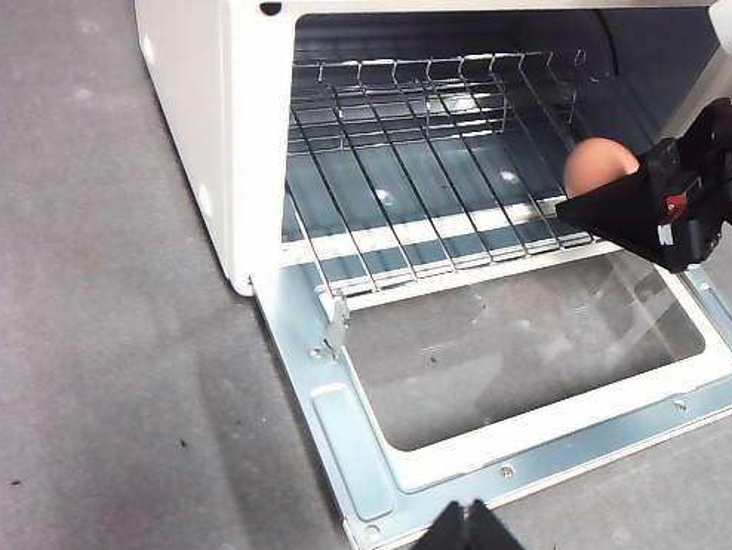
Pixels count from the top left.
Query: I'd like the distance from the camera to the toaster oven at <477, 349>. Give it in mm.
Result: 434
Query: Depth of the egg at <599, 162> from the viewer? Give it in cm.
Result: 42.1
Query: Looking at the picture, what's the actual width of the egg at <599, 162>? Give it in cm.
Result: 4.3
